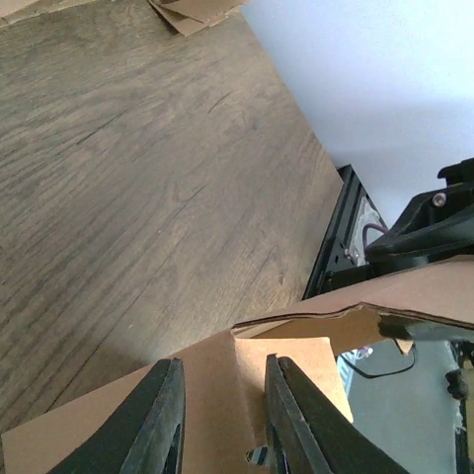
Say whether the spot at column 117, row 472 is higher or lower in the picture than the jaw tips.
In the picture, the spot at column 117, row 472 appears lower than the jaw tips.
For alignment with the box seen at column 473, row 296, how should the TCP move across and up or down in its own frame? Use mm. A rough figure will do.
80 mm to the right and 4 mm up should do it.
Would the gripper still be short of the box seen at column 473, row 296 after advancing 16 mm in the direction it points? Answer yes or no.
Yes.
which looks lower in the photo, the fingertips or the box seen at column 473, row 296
The fingertips are lower in the photo.
